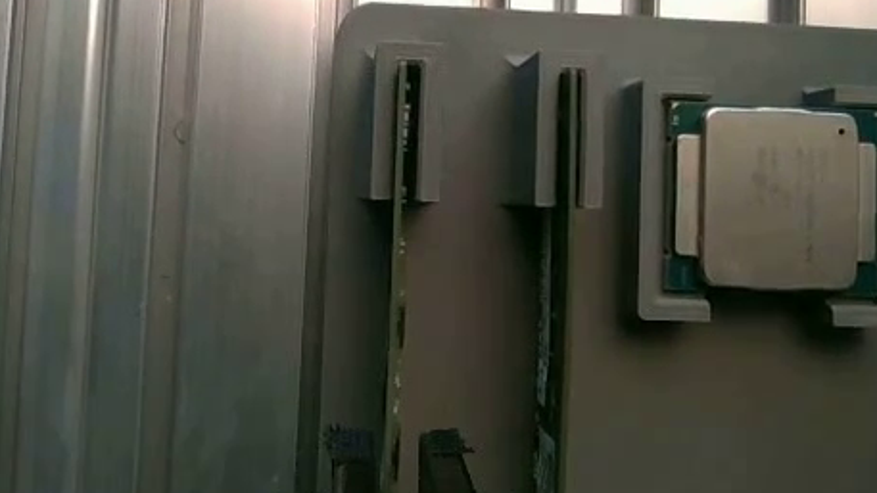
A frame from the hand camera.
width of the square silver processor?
about 38 millimeters
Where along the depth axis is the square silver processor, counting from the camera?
about 177 millimeters
